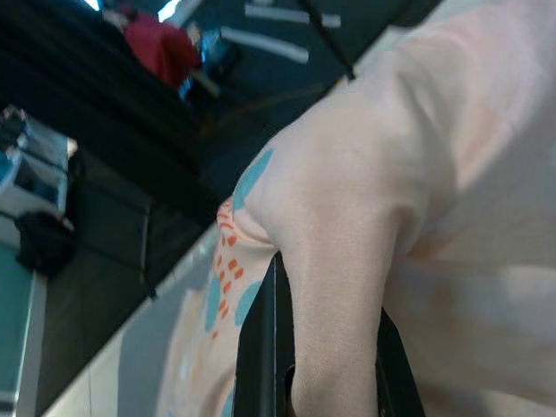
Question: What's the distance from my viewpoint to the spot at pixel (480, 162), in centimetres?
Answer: The camera is 11.8 cm from the spot at pixel (480, 162).

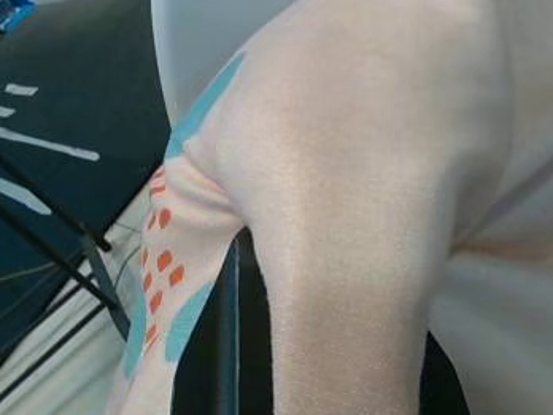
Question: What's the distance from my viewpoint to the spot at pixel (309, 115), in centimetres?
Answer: The camera is 8.2 cm from the spot at pixel (309, 115).

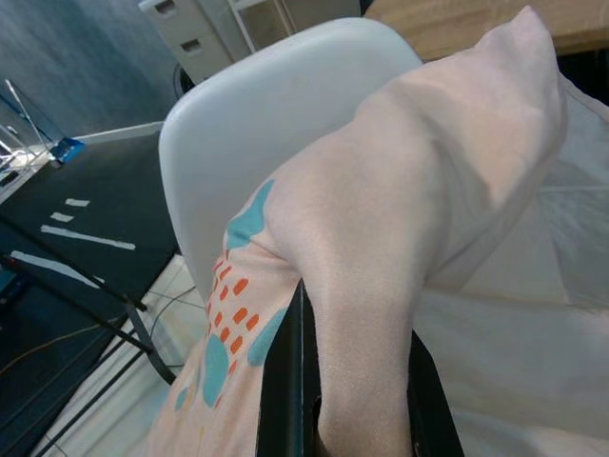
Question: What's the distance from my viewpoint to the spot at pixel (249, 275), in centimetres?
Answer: The camera is 14.9 cm from the spot at pixel (249, 275).

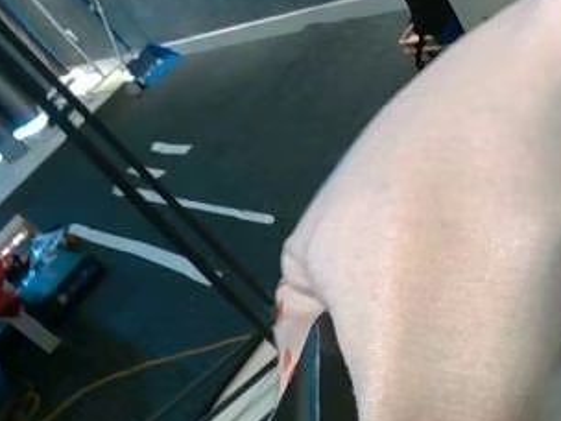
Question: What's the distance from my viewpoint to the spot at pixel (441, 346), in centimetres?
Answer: The camera is 6.7 cm from the spot at pixel (441, 346).

